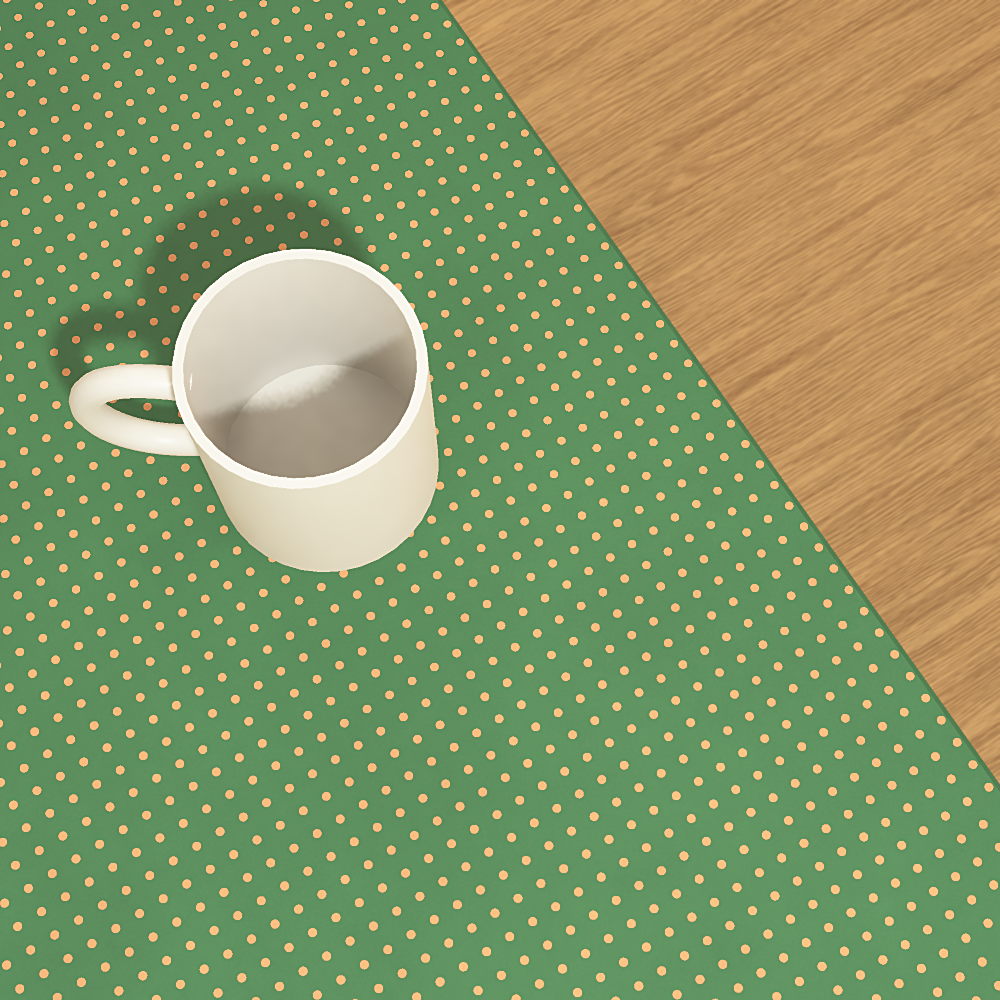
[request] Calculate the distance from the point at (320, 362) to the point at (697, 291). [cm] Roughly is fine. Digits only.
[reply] 89
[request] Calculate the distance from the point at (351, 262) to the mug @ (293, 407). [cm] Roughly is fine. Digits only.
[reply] 9
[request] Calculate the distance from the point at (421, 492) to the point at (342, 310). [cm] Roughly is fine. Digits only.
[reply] 6
